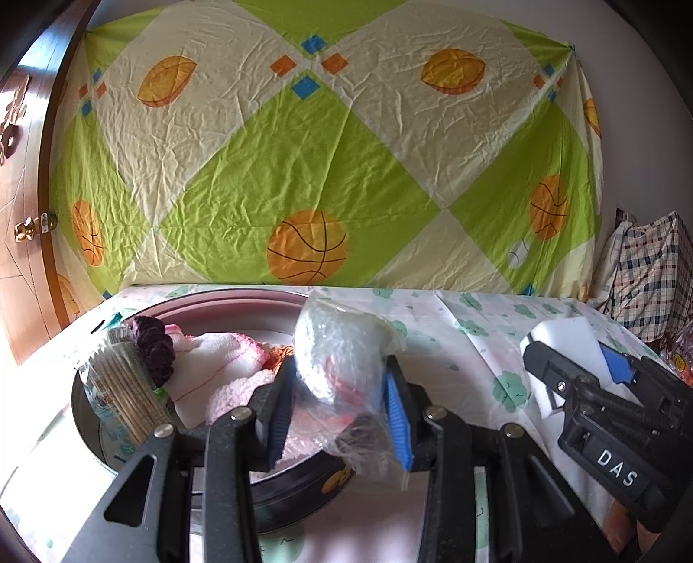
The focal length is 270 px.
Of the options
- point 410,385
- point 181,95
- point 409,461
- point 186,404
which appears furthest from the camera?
point 181,95

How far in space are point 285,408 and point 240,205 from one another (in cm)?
41.4

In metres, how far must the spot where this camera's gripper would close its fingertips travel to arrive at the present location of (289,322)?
0.200

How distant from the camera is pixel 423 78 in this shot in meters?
0.336

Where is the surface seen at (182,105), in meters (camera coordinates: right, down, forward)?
(-0.290, -0.356, 0.331)

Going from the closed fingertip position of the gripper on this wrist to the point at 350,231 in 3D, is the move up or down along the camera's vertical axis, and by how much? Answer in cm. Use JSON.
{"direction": "up", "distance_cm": 14.8}

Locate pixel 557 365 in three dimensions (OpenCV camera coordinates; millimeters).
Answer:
(111, 35, 97)

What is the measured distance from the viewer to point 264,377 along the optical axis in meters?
0.176

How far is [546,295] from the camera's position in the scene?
520 mm

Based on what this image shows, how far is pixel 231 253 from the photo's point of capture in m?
0.459

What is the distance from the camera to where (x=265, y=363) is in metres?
0.213

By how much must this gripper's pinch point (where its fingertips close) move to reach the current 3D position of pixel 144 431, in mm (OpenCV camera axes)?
(-137, 61, 1)

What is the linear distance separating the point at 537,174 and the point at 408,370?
1.718 feet

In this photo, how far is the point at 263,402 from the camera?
0.273 ft

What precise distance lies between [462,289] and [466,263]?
5.8cm

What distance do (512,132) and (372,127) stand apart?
0.968ft

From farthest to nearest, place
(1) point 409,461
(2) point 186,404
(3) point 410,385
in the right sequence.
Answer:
1. (2) point 186,404
2. (3) point 410,385
3. (1) point 409,461

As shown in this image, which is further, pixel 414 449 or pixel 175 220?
pixel 175 220

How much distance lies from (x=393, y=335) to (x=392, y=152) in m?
0.385

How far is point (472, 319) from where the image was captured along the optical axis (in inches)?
15.58

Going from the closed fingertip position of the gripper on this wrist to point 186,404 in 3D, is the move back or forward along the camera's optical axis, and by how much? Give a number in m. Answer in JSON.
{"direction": "forward", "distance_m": 0.043}

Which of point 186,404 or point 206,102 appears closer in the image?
point 186,404

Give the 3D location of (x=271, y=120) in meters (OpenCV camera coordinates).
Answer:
(-0.112, -0.295, 0.362)

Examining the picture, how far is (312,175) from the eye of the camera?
0.406 m

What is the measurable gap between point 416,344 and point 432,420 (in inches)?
10.73

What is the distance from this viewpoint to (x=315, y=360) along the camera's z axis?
106mm
